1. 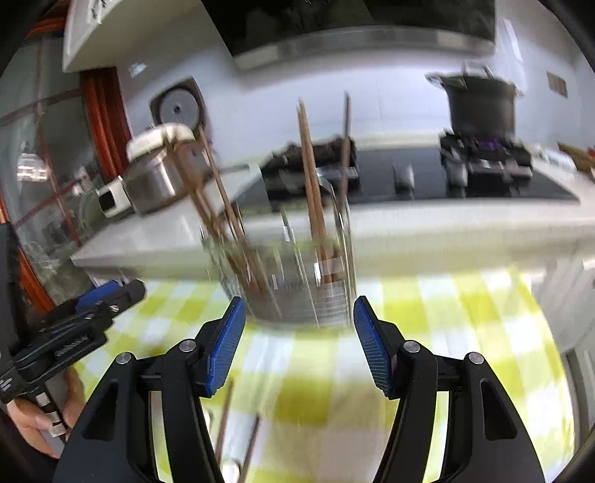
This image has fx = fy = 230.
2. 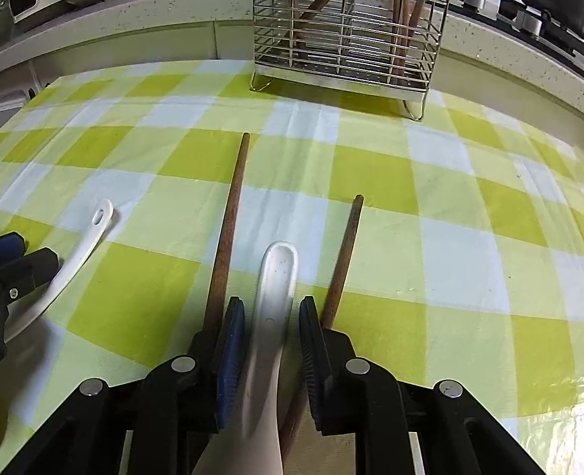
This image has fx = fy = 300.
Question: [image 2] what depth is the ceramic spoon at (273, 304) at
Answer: Approximately 5.2 inches

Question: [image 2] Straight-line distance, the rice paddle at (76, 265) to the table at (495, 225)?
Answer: Approximately 10.3 inches

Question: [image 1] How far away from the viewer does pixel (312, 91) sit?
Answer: Approximately 26.3 inches

